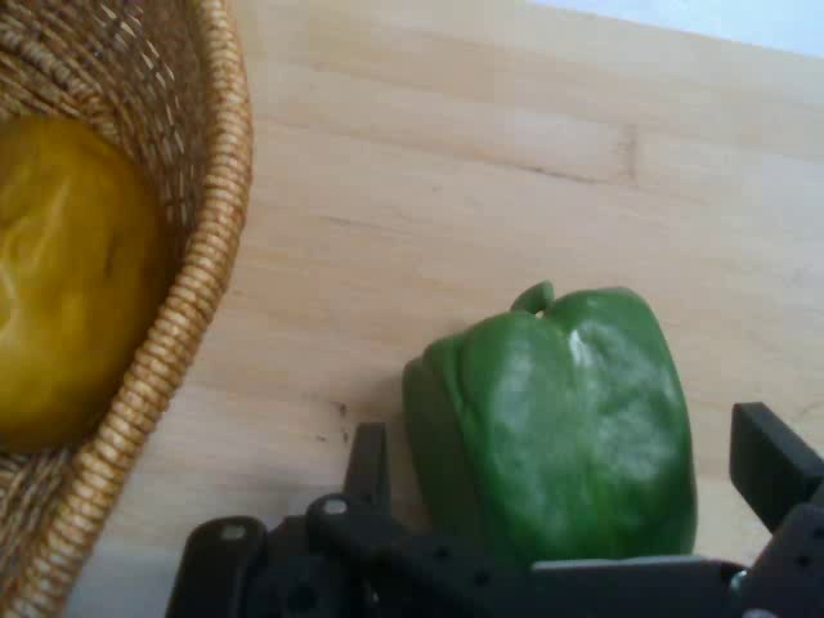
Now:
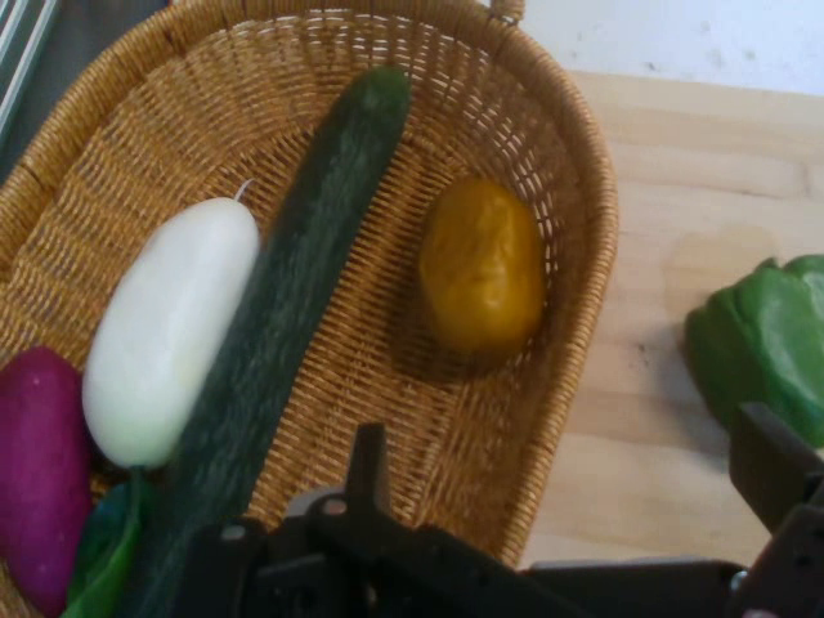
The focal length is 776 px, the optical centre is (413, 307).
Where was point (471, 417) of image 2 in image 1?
[19, 532]
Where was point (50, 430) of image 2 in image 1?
out of view
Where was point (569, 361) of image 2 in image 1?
[75, 489]
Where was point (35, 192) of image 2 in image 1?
out of view
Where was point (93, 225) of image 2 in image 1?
out of view
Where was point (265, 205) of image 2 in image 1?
out of view
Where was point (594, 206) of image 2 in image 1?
[202, 183]
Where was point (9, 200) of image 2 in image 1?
out of view
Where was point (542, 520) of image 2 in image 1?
out of view
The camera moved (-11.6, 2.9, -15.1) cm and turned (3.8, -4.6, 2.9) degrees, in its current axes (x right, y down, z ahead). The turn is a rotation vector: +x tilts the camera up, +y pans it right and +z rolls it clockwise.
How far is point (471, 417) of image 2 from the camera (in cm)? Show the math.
Same point in image 1: (19, 532)
Lens distortion: small
Without the rotation = (19, 532) rotated by (-3.8, 4.6, -2.9) degrees = (100, 598)
Shift in x = 100 - 471 = -371 px
Pixels from centre = 100 - 413 = -313 px
Depth = (focal length * move right - pixels from centre * move ahead) / shift = (776 * (-11.6) - (-313) * (-15.1)) / (-371) = (-9001.6 - 4726.3) / (-371) = -13727.9 / (-371) = 37.0 cm
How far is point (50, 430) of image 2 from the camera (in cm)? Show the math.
Same point in image 1: out of view, so can't triangulate
Depth: about 32.6 cm
